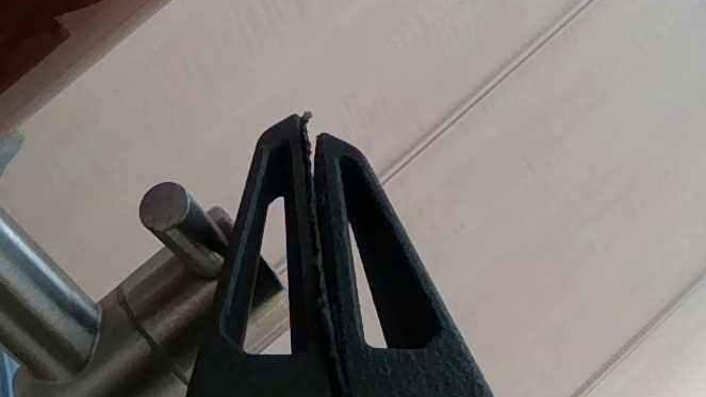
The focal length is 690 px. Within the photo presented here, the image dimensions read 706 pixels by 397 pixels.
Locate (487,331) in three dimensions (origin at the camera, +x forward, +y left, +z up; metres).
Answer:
(1.051, -0.187, -0.191)

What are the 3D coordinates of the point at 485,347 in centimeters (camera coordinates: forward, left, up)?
(105.2, -18.5, -21.5)

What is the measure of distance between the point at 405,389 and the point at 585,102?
1.007 meters

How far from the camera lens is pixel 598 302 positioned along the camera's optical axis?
1098 millimetres

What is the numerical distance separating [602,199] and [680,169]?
130mm

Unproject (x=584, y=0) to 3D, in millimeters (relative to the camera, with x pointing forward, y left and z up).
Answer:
(997, -310, 272)

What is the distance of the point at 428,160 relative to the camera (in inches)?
38.34

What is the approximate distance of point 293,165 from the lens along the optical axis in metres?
0.120

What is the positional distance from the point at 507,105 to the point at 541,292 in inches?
11.03

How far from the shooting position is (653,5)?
103.1 centimetres

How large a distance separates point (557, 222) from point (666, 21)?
1.048ft

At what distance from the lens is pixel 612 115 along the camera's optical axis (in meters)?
1.045

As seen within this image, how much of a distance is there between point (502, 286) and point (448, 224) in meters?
0.129

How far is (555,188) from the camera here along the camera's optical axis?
104.1 cm

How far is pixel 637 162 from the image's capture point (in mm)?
1072

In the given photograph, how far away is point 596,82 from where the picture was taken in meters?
1.027

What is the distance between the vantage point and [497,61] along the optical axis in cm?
97.6

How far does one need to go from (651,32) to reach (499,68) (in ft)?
0.760
